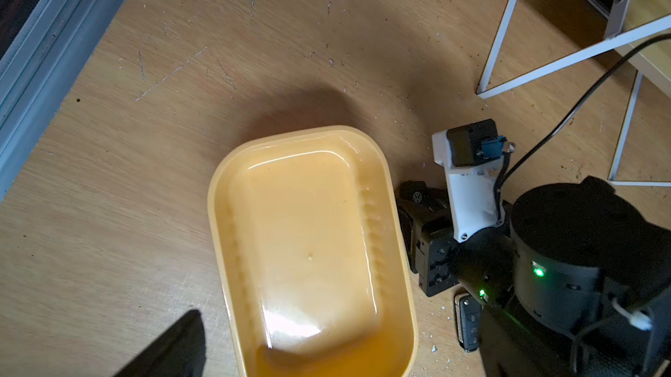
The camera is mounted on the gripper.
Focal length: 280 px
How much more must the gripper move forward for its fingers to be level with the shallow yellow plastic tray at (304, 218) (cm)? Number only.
19.7

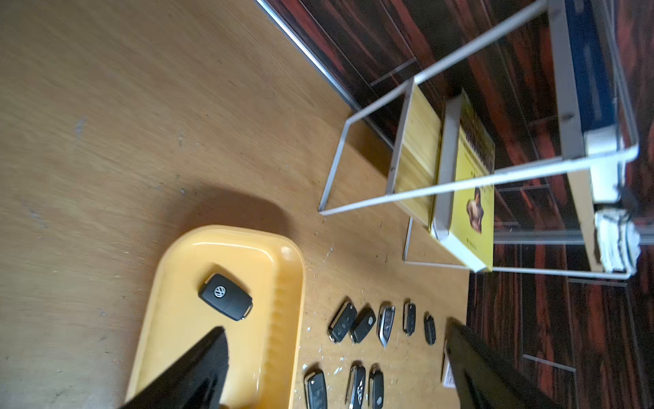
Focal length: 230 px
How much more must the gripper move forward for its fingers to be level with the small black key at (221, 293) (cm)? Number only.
15.0

